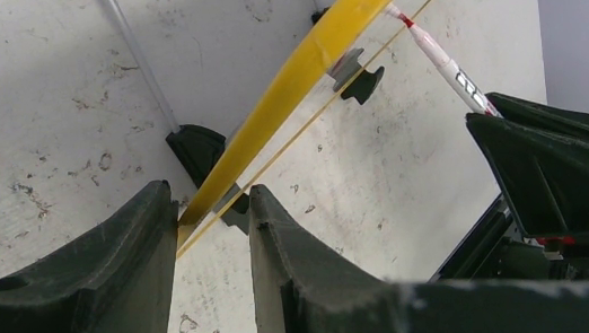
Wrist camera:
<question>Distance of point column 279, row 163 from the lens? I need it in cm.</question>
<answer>It's roughly 33.2 centimetres from the lens.</answer>
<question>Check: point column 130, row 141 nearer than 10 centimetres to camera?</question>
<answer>no</answer>
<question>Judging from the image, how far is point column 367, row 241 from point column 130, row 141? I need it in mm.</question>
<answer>It's about 238 millimetres.</answer>
